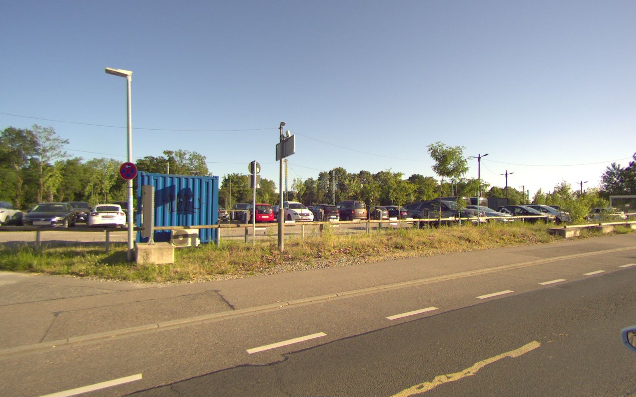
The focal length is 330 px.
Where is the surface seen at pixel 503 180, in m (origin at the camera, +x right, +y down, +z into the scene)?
(33.83, -3.65, 60.13)

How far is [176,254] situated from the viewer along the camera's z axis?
8.73 meters

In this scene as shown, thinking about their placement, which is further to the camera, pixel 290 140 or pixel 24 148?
pixel 24 148

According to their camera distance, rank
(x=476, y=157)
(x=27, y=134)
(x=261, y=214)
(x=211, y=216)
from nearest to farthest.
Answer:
(x=211, y=216) → (x=261, y=214) → (x=476, y=157) → (x=27, y=134)

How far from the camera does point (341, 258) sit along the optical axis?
9.06m

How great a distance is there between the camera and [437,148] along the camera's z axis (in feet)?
49.3

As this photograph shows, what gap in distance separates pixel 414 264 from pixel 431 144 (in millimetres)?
7922

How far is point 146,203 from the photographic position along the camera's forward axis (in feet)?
27.5

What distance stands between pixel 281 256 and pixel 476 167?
4327 centimetres

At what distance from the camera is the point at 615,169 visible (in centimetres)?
3551

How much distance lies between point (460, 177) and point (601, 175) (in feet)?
105

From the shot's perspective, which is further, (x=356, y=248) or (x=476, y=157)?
(x=476, y=157)

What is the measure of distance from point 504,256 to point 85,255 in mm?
11643

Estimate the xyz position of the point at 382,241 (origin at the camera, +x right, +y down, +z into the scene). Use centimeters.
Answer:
(213, 134, 1125)

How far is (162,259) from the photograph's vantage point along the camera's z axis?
780 centimetres

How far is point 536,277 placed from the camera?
720 cm

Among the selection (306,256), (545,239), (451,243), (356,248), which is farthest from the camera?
(545,239)

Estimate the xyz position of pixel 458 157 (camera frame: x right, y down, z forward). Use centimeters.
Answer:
(657, -197, 1552)

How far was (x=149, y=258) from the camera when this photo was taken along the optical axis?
767cm

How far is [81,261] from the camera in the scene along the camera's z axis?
25.9 ft

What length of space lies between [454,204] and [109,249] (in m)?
14.6

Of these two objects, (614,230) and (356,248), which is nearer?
(356,248)

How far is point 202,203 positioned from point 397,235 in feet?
22.9
